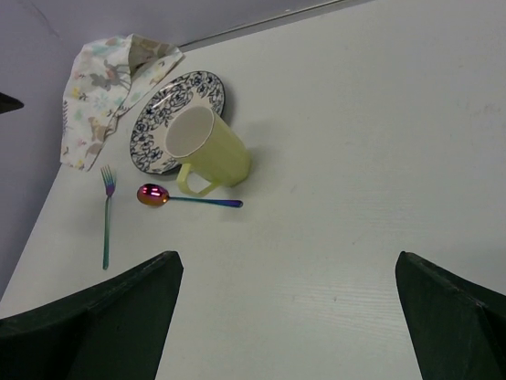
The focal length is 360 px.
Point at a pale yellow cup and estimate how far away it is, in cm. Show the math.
Location: (210, 153)
Endpoints: (192, 107), (219, 185)
Size in the image = sqrt((219 - 192)**2 + (185 - 107)**2) = 83 px
Actual size ~ 11.3 cm
Depth = focal length * actual size / size in the image = 360 * 11.3 / 83 = 49.0 cm
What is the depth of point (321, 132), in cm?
50.7
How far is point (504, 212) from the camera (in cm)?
35.9
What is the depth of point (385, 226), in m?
0.41
